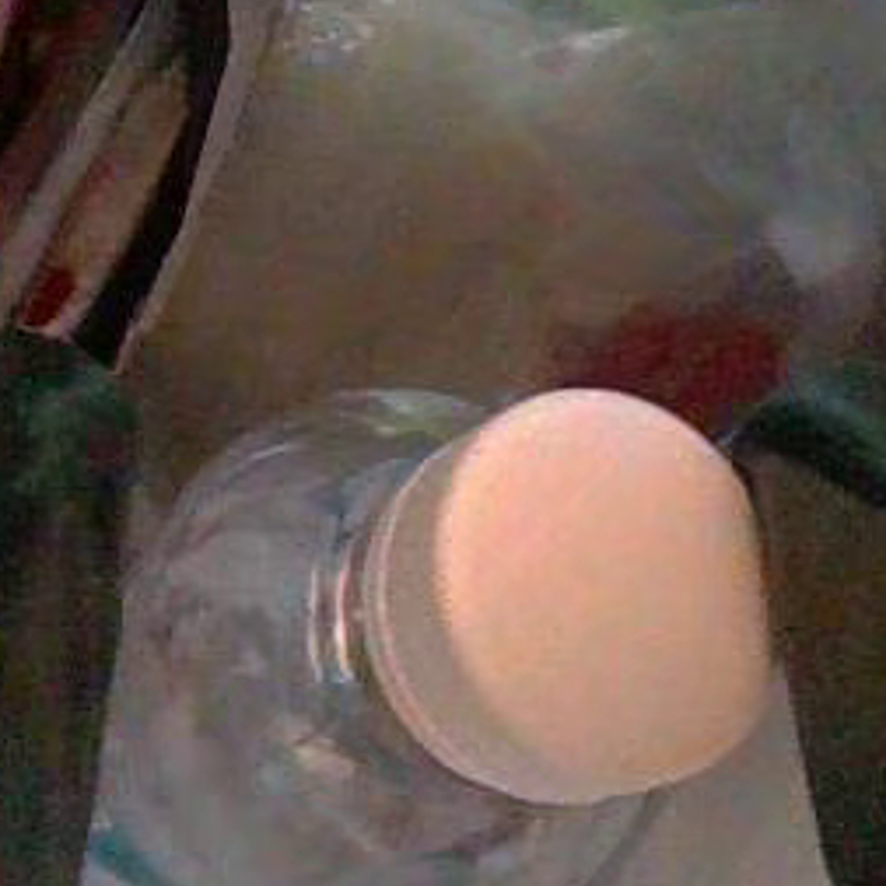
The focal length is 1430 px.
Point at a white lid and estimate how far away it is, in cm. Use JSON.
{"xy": [562, 572], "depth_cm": 9.7}
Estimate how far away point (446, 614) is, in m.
0.096
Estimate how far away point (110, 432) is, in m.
0.088
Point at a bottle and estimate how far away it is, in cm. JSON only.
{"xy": [435, 628], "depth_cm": 9.7}
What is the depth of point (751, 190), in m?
0.297
